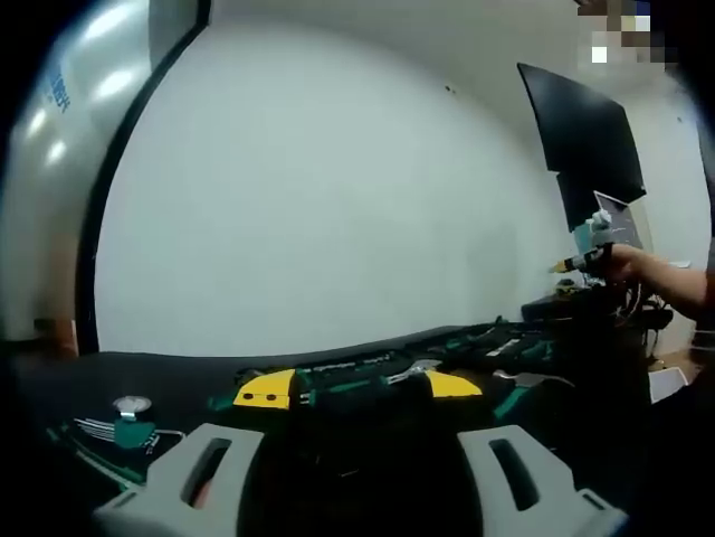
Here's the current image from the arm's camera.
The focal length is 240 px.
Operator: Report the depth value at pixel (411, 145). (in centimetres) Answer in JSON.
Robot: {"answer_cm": 91.7}
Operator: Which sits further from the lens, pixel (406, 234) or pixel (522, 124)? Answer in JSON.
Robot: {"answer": "pixel (522, 124)"}
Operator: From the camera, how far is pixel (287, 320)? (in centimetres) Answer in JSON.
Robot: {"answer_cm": 60.7}
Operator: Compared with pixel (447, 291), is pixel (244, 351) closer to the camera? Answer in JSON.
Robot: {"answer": true}
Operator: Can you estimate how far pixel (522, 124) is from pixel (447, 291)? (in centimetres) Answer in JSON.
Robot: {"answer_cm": 219.8}
